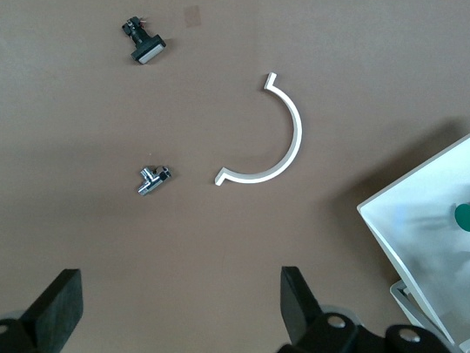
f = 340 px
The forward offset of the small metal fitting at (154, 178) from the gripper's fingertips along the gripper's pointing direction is 369 mm.
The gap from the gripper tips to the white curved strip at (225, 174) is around 374 mm.
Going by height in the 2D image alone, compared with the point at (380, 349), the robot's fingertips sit higher.
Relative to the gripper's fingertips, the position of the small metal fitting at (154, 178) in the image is higher.
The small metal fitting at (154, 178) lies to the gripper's left.
